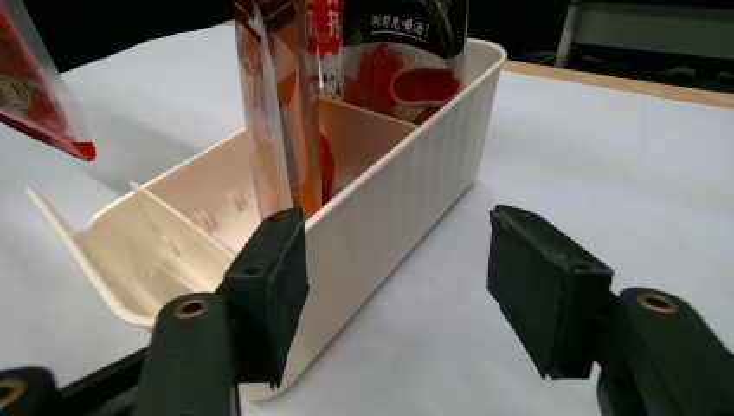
Estimate the distance between the camera and the bin at column 390, row 193.
a: 361mm
b: 165mm
b
Compute the depth of pixel column 40, row 347 in camera coordinates.
a: 207mm
b: 115mm
a
Quick check: how far is pixel column 161, row 117 from the bin at column 390, row 193?
a: 346mm
b: 189mm
c: 103mm
a
How far off is pixel column 663, row 182 from whoever took this picture?
a: 474mm
b: 262mm
b
